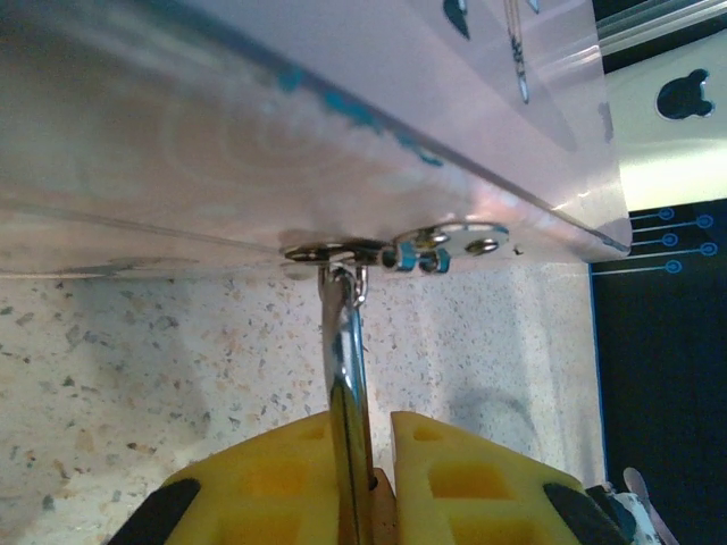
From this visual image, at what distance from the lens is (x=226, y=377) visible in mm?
121

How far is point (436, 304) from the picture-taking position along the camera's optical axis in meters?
0.223

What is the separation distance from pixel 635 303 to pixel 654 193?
21.0 centimetres

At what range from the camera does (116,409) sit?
0.097 metres

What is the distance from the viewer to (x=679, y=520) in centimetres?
51.6

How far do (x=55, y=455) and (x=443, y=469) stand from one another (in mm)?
77

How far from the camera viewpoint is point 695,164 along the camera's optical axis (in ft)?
1.262

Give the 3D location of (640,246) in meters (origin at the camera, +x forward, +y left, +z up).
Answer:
(0.599, -0.378, 0.034)

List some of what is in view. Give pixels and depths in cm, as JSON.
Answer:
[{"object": "hasp", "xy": [342, 249], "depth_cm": 6.7}]

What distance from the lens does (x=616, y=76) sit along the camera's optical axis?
432 millimetres

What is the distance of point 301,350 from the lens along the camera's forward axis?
145 mm

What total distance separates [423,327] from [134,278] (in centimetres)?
13.7

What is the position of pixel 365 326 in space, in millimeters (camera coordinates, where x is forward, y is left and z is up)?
(174, -1, -21)

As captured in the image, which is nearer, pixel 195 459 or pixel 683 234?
pixel 195 459

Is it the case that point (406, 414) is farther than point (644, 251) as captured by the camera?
No

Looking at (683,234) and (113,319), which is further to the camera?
(683,234)

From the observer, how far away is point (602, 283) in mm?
619

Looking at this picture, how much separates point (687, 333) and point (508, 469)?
0.617 meters
